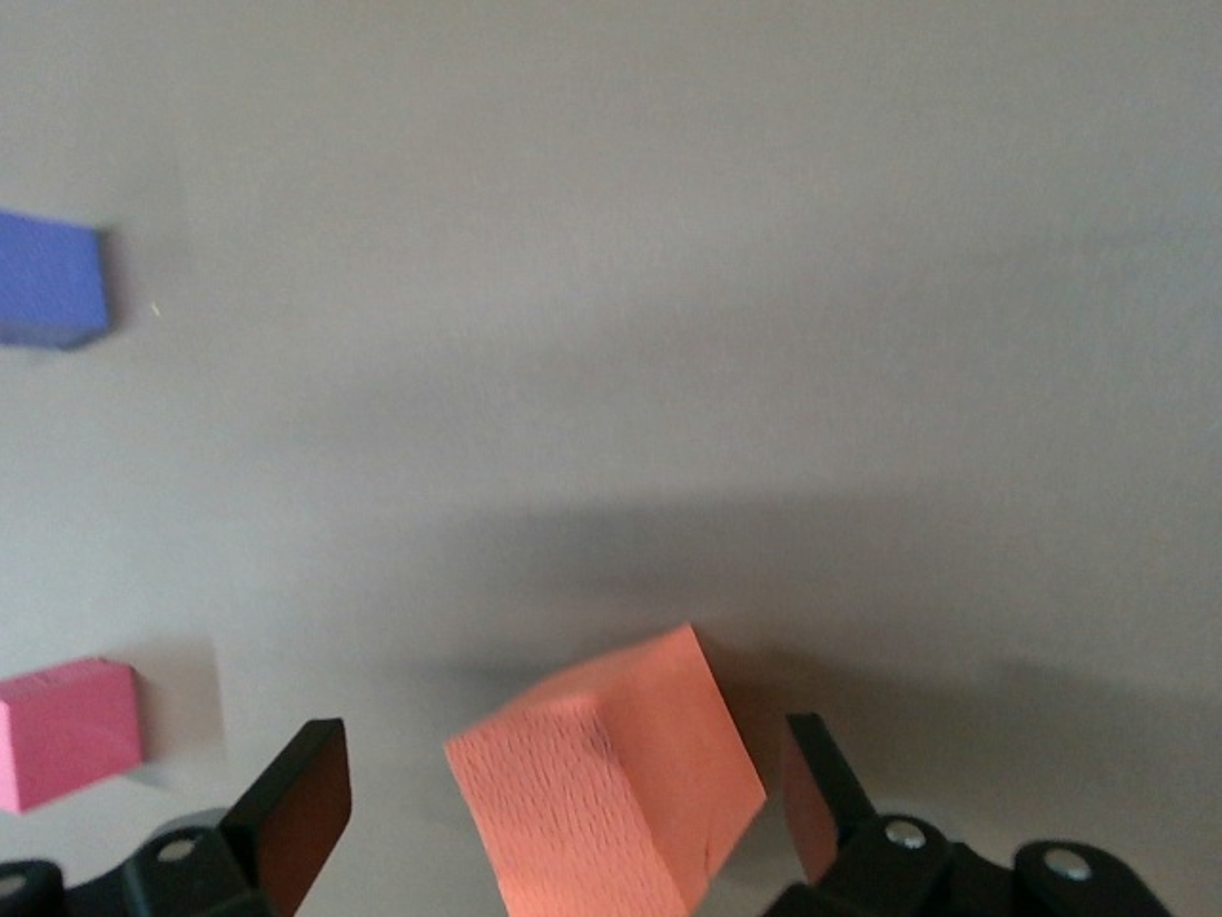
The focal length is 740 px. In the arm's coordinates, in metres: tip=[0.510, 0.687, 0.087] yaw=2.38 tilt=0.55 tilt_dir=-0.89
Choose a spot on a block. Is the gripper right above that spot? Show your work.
Block: pixel (69, 721)
Spot straight below the gripper: (723, 632)
Gap right in the image ≈ -0.371 m
Gap up in the image ≈ -0.090 m
Image right, in the arm's axes = (cos(yaw), sin(yaw)) = (cos(2.38), sin(2.38)) = (-0.724, 0.690)
Image up, in the arm's axes = (-sin(yaw), cos(yaw)) = (-0.690, -0.724)
Move = gap right · image right + gap up · image up = -0.371 · (-0.724, 0.690) + (-0.090) · (-0.690, -0.724) = (0.331, -0.191) m
Goal = tip + move = (0.510, 0.687) + (0.331, -0.191) = (0.841, 0.496) m
Distance to move = √(0.331² + (-0.191)²) = 0.382 m
Lined up (within 0.02 m)? 0.382 ≥ 0.02, so no
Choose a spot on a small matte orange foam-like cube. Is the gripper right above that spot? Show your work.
Small matte orange foam-like cube: pixel (613, 788)
Spot straight below the gripper: (723, 632)
Gap right in the image ≈ -0.003 m
Gap up in the image ≈ -0.025 m
Image right, in the arm's axes = (cos(yaw), sin(yaw)) = (cos(2.38), sin(2.38)) = (-0.724, 0.690)
Image up, in the arm's axes = (-sin(yaw), cos(yaw)) = (-0.690, -0.724)
Move = gap right · image right + gap up · image up = -0.003 · (-0.724, 0.690) + (-0.025) · (-0.690, -0.724) = (0.019, 0.016) m
Goal = tip + move = (0.510, 0.687) + (0.019, 0.016) = (0.529, 0.703) m
Distance to move = √(0.019² + 0.016²) = 0.025 m
Lined up (within 0.02 m)? 0.025 ≥ 0.02, so no
